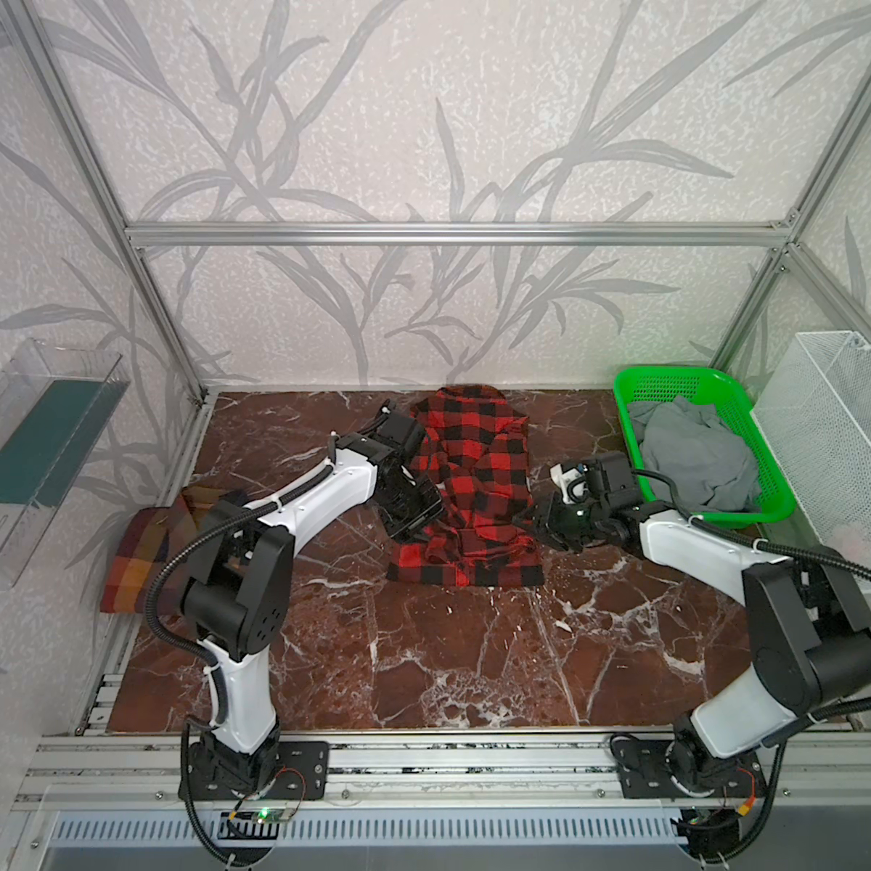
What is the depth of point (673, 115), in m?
0.845
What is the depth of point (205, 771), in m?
0.748
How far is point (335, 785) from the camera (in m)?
0.751
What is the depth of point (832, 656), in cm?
46.5
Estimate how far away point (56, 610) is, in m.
0.827
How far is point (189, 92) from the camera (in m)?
0.814
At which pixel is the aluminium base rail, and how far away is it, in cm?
(342, 772), 77.1 cm
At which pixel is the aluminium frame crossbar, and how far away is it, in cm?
(142, 237), 96.0 cm
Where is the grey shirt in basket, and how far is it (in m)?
(693, 454), 1.064 m
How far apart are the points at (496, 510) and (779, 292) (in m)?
0.698
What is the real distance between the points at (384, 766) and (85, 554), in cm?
59.6
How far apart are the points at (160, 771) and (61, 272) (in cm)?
76.8
